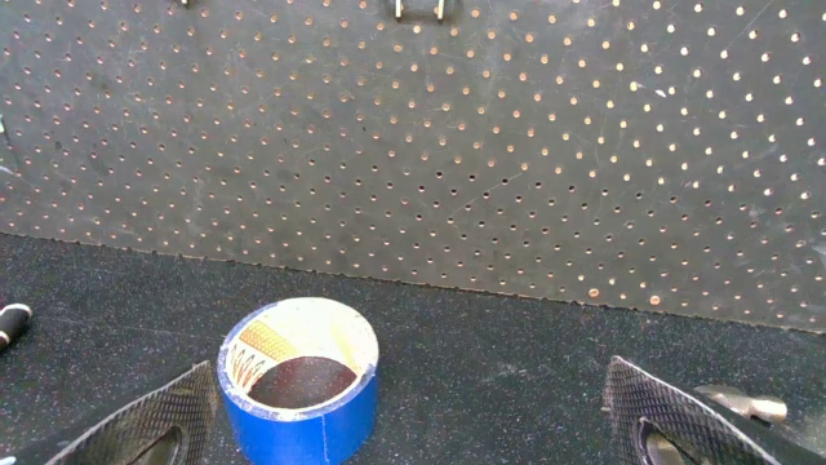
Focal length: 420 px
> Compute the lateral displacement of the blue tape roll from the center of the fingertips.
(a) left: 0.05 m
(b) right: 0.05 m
a
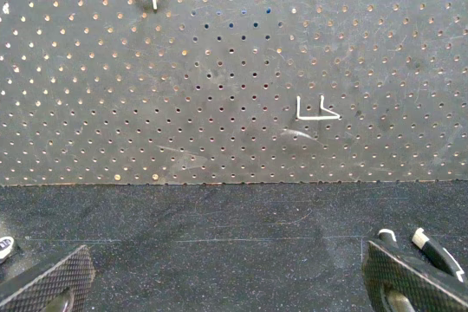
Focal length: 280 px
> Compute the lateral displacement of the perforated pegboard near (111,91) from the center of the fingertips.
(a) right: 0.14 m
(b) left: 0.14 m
b
